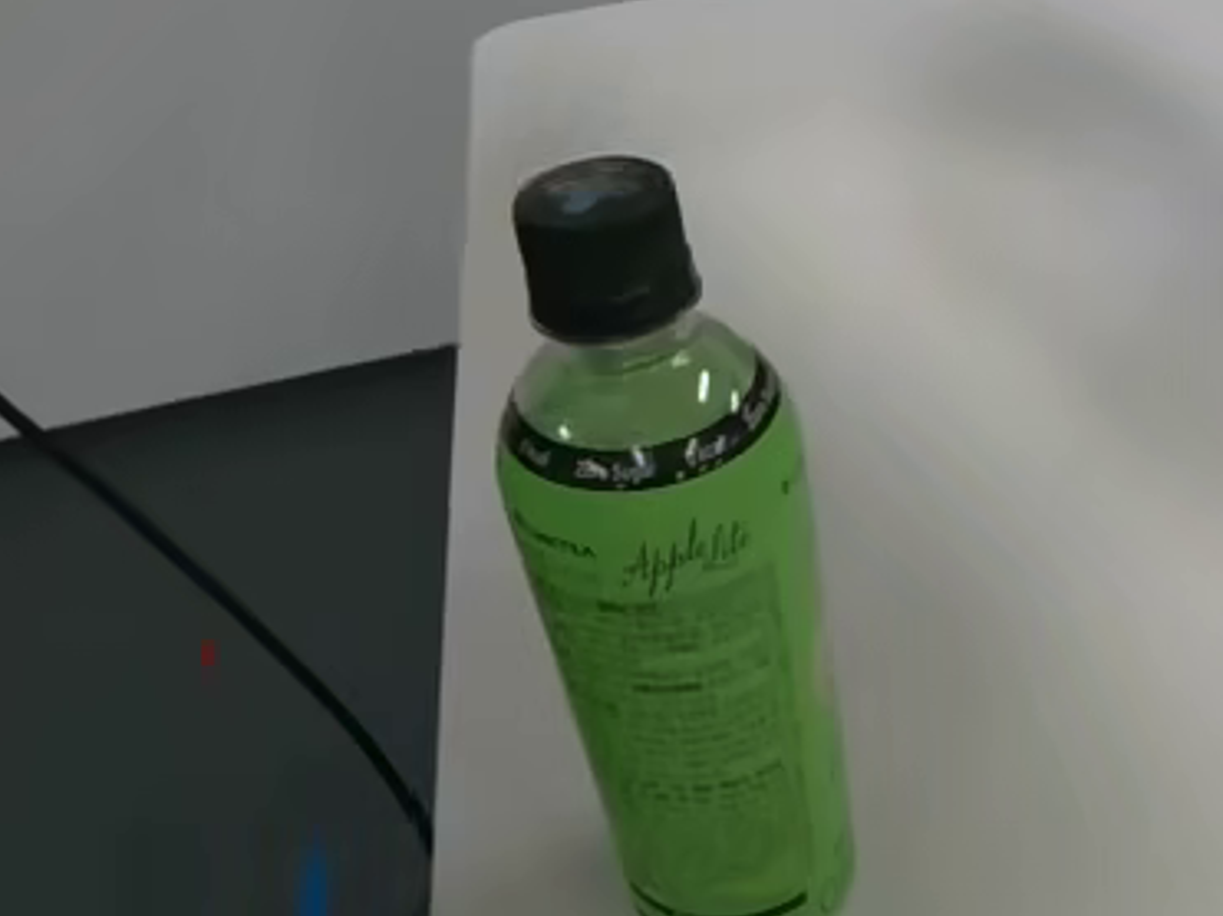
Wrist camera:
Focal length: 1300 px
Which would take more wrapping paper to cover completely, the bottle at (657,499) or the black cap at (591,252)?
the bottle
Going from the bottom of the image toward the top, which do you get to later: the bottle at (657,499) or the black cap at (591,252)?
the black cap
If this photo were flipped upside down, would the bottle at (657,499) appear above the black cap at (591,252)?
yes
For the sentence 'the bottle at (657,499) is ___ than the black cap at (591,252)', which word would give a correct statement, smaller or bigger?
bigger
